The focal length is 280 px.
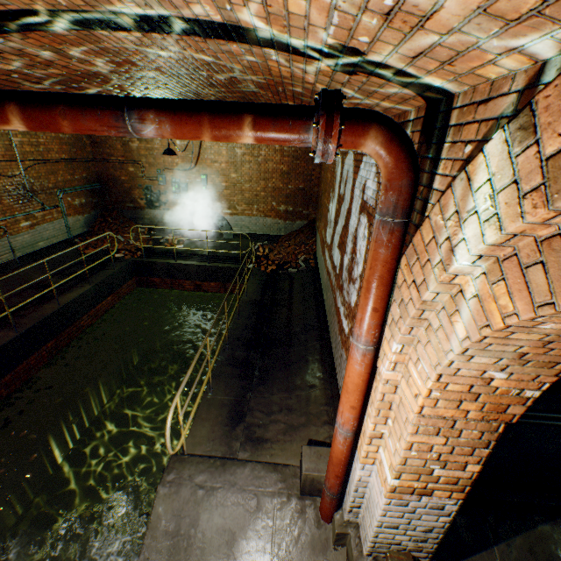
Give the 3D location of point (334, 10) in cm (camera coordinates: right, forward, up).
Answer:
(22, 116, 112)

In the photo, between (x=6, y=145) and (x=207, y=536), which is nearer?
(x=207, y=536)

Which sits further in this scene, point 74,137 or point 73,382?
point 74,137

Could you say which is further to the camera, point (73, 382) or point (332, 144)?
point (73, 382)

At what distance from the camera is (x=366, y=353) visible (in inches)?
87.6

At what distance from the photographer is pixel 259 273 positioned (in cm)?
1021

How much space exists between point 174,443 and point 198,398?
675 centimetres

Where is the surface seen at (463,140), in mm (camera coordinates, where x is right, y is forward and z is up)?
(1015, 1558, 776)

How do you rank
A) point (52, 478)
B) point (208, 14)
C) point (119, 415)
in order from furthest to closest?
point (119, 415), point (52, 478), point (208, 14)

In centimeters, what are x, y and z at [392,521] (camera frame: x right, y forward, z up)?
(104, 260, -224)

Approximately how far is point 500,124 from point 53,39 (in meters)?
2.99

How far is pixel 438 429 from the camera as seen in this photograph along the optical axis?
81.2 inches

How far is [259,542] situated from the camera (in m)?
3.17

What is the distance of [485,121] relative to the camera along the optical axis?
4.54ft

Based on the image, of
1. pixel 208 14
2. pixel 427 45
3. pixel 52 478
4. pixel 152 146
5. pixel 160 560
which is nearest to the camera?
pixel 427 45

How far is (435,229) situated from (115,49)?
2796mm

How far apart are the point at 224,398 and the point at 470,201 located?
16.1 ft

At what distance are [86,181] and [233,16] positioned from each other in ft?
41.0

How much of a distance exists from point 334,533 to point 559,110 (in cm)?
401

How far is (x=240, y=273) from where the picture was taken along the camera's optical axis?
10.7 metres

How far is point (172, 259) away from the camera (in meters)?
10.9

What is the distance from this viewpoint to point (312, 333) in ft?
20.7

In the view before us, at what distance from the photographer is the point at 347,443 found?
8.81 feet
